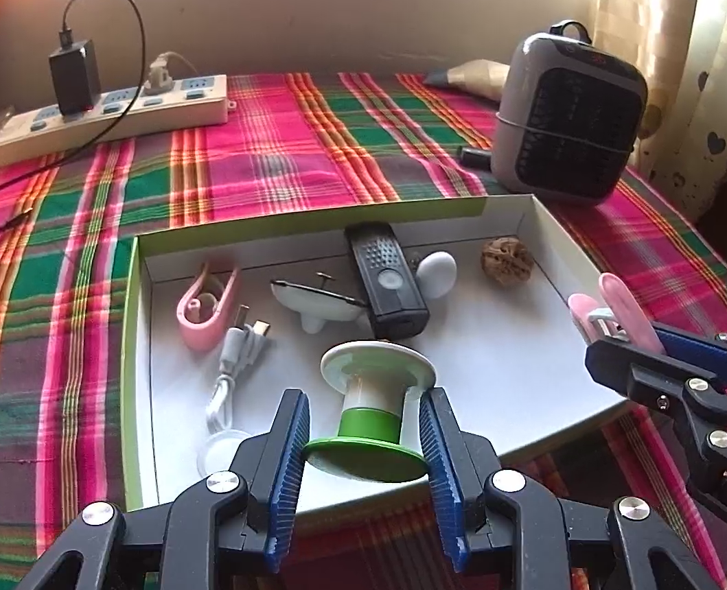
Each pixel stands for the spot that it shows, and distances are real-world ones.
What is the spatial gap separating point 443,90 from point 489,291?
1.138ft

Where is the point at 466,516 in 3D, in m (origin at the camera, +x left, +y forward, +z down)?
(-0.020, 0.071, 0.042)

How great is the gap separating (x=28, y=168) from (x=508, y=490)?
425 millimetres

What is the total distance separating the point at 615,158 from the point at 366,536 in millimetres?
309

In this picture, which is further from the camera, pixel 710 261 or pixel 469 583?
pixel 710 261

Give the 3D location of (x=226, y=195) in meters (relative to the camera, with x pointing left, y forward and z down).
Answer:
(0.093, 0.272, -0.067)

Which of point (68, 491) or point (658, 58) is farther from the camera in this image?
point (658, 58)

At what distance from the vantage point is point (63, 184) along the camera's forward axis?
0.27m

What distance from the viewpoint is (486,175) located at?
0.33m

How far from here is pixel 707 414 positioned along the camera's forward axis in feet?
0.28

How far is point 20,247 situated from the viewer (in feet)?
0.72

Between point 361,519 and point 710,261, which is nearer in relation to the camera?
point 361,519

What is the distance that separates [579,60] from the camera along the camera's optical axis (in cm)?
23.2

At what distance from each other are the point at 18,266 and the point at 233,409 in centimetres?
18.5

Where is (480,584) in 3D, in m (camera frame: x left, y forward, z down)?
(-0.046, 0.132, 0.113)

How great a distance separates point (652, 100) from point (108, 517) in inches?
23.20

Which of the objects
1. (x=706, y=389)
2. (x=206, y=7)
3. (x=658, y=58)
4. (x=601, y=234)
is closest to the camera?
(x=706, y=389)

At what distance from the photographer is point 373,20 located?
485mm

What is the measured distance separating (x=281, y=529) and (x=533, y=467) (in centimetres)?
13.6

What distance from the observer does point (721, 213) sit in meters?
0.72

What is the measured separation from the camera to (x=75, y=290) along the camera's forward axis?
20.2 cm

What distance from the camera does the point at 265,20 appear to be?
0.45 m

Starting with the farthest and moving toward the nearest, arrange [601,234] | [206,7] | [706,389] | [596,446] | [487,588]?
[206,7], [601,234], [596,446], [487,588], [706,389]
